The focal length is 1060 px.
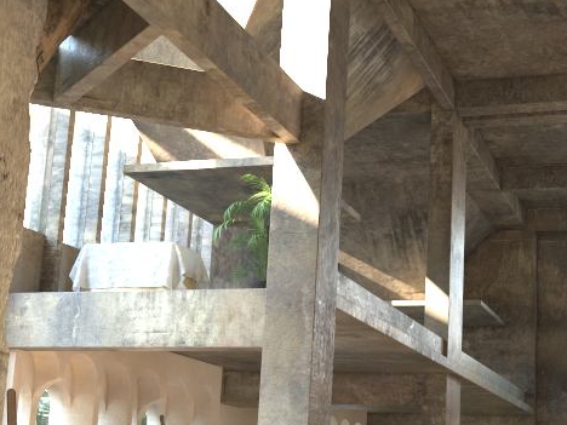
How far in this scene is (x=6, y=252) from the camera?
5.95 m

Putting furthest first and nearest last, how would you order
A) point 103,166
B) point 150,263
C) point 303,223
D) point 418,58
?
point 418,58
point 103,166
point 150,263
point 303,223

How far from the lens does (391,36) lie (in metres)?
18.0

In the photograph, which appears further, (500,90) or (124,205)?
(500,90)

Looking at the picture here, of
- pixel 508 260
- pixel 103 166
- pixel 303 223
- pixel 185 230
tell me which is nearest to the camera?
pixel 303 223

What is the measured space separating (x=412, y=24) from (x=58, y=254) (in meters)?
6.66

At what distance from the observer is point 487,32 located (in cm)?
1789

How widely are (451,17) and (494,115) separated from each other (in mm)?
3408

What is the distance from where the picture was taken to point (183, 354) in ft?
59.0

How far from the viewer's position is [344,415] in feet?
85.0

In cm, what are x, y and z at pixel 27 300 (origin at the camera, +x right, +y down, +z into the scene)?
(-328, 115, 1399)

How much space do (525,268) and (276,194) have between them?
16.7 meters

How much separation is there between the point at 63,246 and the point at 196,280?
238 centimetres

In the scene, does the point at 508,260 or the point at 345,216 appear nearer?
the point at 345,216

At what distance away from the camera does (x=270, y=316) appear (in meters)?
12.2

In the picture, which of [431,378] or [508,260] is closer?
[431,378]

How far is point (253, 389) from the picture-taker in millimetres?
19966

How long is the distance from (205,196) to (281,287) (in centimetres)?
500

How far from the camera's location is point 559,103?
19285 mm

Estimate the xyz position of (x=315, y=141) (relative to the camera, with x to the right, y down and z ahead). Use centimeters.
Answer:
(38, -83, 1260)

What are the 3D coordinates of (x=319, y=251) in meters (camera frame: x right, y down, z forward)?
(0.41, 0.45, 12.27)

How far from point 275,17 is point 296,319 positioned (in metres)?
5.18

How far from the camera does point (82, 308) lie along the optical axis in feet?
44.8
